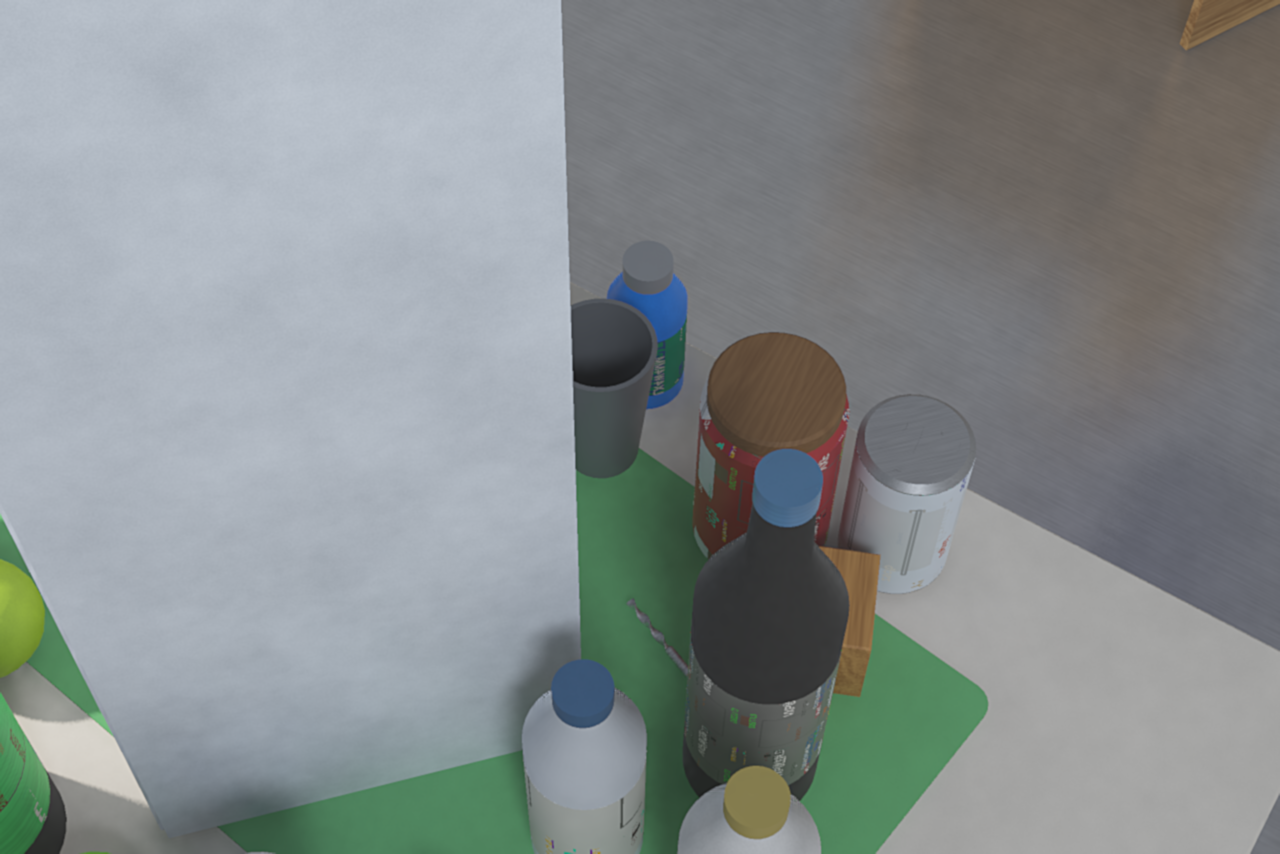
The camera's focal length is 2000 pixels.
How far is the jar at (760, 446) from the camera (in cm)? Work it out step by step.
Actual span ≈ 7.9 cm
Endpoints: (698, 442), (842, 452)
Span in the image = √((842 − 698)² + (452 − 442)²) = 144 px
Distance from the camera = focal length × actual span ÷ span in the image = 2000 × 7.9 ÷ 144 = 109.7 cm
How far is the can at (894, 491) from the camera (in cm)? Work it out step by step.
Actual span ≈ 6.4 cm
Endpoints: (848, 480), (960, 508)
Span in the image = √((960 − 848)² + (508 − 480)²) = 115 px
Distance from the camera = focal length × actual span ÷ span in the image = 2000 × 6.4 ÷ 115 = 111.3 cm
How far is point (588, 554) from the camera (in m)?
1.198
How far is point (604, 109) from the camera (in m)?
2.639
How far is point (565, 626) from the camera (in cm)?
101.8
